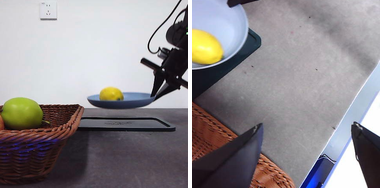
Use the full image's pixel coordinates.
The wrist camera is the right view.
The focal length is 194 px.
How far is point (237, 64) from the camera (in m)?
0.473
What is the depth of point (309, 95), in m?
0.487
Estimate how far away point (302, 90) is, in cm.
48.8
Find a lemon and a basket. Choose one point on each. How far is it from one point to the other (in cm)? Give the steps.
Lemon: at (199, 46), depth ≈ 36.1 cm
Basket: at (198, 136), depth ≈ 37.8 cm
Gap in the image plane ≈ 17.2 cm
Depth gap = 37.8 − 36.1 = 1.7 cm
Total distance = √(gap in the image plane² + depth gap²) = √(17.2² + 1.7²) = 17.3 cm
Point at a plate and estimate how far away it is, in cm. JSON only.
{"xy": [207, 13], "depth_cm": 41.1}
